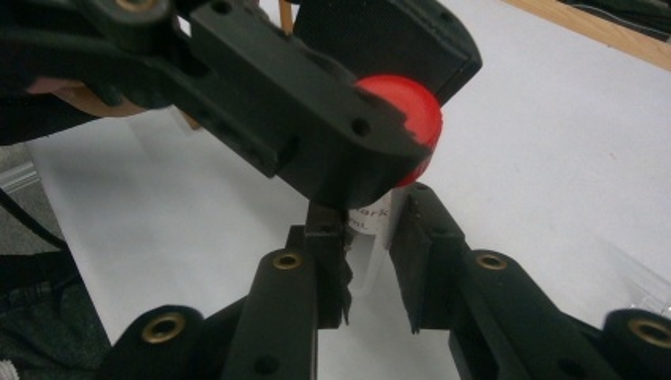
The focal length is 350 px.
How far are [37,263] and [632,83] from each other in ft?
1.85

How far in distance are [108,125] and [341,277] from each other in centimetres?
29.3

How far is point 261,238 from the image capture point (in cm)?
22.7

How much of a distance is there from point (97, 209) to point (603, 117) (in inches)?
16.10

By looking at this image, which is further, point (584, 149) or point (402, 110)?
point (584, 149)

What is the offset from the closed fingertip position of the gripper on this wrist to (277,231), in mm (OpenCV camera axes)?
(-47, 22, 117)

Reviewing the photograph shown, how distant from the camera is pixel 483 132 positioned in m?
0.28

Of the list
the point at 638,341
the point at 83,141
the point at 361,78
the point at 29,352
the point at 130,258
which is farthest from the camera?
the point at 83,141

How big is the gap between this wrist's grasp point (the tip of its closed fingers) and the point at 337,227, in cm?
3.4

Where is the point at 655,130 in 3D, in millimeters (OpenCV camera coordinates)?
(268, -49, 285)

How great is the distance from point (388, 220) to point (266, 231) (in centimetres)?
15.4

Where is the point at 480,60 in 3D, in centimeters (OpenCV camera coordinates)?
(2.6, -2.3, 6.1)

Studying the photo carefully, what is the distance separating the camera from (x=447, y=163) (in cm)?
26.5

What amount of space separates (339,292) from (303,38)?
6.2 centimetres

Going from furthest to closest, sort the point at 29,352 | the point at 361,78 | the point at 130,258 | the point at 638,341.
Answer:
the point at 29,352, the point at 130,258, the point at 361,78, the point at 638,341

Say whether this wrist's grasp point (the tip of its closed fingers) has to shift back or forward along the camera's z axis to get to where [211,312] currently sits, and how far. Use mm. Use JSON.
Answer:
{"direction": "forward", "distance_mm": 85}

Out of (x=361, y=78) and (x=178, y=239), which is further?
(x=178, y=239)

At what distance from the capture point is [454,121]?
293 millimetres

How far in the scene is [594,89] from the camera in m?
0.32

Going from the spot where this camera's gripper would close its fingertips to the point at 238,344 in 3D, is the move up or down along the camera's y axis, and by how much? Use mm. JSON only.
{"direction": "down", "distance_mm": 16}

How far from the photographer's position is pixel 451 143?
0.28 metres

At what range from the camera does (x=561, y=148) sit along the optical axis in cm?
27.4

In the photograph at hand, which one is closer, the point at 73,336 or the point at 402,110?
the point at 402,110

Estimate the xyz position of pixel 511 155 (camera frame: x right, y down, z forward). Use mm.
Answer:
(139, -27, 270)

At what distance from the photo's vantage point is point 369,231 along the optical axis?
0.09 m

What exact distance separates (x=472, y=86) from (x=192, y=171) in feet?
0.84

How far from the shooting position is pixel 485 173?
10.22 inches
